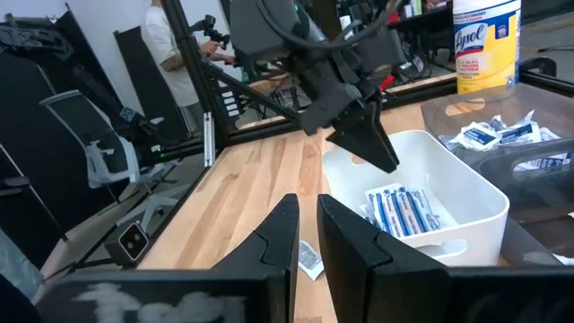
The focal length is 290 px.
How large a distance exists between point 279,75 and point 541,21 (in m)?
4.699

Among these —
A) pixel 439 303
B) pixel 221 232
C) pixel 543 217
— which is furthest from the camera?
pixel 221 232

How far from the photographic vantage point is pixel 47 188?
98.16 inches

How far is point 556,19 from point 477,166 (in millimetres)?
5706

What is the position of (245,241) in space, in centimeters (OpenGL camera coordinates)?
(-1.0, -1.9, -7.0)

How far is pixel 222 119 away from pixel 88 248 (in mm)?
2242

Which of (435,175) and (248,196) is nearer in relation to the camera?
(435,175)

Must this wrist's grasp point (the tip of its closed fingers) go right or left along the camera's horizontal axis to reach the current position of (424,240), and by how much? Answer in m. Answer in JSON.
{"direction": "right", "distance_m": 0.093}

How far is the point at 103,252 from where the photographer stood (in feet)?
7.235

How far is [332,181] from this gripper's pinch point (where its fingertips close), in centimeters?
28.3

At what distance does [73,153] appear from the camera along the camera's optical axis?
8.889ft

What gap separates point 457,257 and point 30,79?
326.5cm

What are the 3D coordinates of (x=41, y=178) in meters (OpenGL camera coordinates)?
(-2.066, -0.149, -2.449)

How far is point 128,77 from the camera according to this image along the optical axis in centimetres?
361.7

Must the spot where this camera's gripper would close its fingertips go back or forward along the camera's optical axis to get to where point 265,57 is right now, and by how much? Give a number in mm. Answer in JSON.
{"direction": "forward", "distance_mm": 153}

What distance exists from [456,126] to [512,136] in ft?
0.249

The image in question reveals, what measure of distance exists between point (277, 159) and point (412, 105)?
1.165ft

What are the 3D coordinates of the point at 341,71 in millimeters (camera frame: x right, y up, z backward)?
(57, 92, -301)

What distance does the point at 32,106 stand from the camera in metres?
2.437

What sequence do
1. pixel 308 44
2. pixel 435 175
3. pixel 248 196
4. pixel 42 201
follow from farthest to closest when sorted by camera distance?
pixel 42 201, pixel 248 196, pixel 435 175, pixel 308 44

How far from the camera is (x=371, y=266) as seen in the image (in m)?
0.061

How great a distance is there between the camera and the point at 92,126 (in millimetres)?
1943

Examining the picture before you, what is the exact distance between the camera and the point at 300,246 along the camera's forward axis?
1.189 ft

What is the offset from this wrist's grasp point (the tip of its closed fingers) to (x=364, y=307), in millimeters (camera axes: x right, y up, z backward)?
(7, -14, 44)

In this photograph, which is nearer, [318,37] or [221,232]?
[318,37]

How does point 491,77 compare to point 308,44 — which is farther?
point 491,77

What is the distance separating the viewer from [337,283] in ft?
0.275
